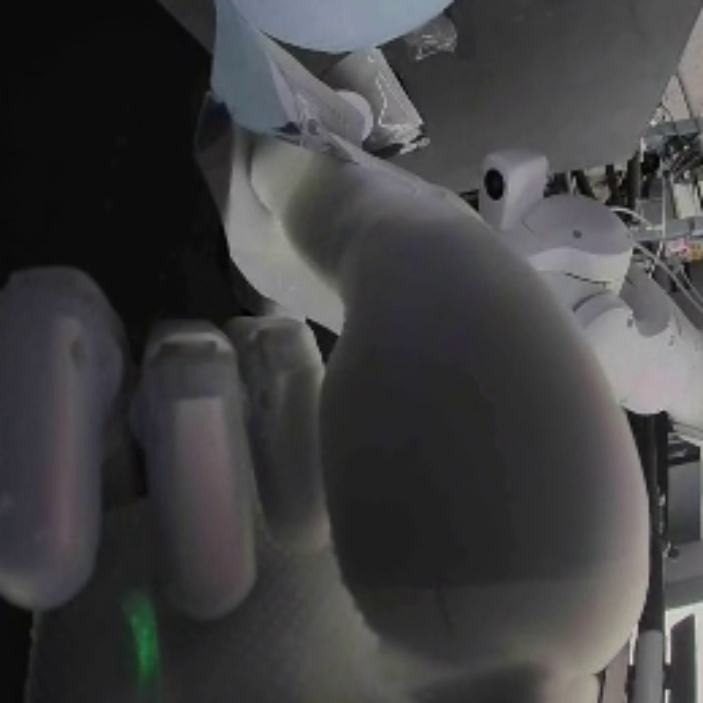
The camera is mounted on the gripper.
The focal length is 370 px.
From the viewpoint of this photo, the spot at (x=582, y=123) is 462 millimetres away.
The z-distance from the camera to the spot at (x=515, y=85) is 400 millimetres.
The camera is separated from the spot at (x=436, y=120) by 471 millimetres.
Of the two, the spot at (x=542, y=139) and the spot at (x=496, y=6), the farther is the spot at (x=542, y=139).
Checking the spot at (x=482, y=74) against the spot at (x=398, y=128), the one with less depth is the spot at (x=482, y=74).
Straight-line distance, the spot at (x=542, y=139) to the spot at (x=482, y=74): 190 millimetres.
